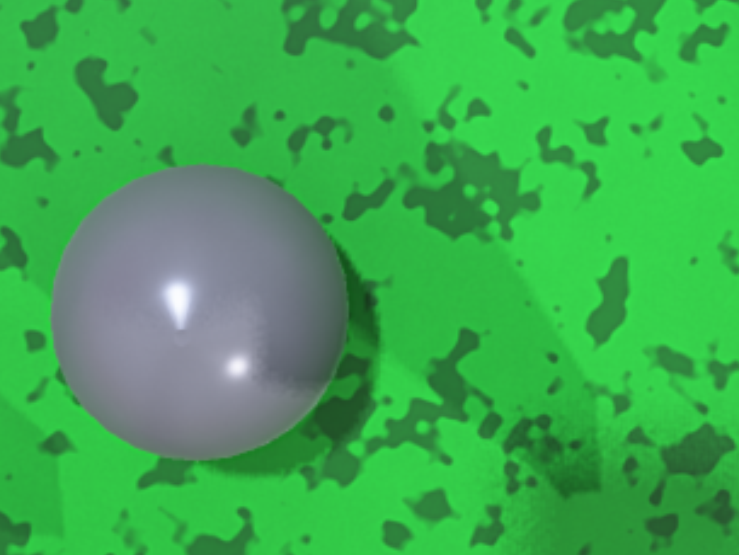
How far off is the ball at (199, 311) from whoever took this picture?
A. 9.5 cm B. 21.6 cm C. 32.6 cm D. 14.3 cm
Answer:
D.
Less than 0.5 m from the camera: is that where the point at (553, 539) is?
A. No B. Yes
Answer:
B.
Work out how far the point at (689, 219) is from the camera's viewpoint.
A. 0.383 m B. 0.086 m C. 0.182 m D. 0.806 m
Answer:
C.
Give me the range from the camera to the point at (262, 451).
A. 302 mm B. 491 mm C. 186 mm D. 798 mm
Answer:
C.
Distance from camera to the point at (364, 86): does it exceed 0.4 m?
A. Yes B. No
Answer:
B.
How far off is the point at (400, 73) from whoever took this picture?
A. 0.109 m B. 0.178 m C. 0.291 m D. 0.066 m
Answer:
B.
